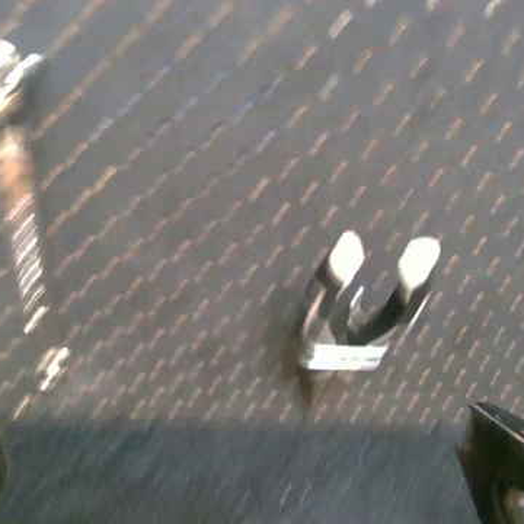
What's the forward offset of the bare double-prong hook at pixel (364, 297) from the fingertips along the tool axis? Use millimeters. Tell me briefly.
173 mm from the fingertips.
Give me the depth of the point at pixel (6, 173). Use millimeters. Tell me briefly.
I'd say 233 mm.
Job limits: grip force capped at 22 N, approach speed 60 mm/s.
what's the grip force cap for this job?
22 N
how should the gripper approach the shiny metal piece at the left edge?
Get a sharper view with the whole piece in frame first, then close on it gently since the smooth metal could slip.
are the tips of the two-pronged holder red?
No, they're white.
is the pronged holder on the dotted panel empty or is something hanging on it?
It's empty, with nothing hanging on it.
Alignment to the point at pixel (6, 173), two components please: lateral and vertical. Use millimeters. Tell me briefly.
Move 117 mm left and 10 mm up.
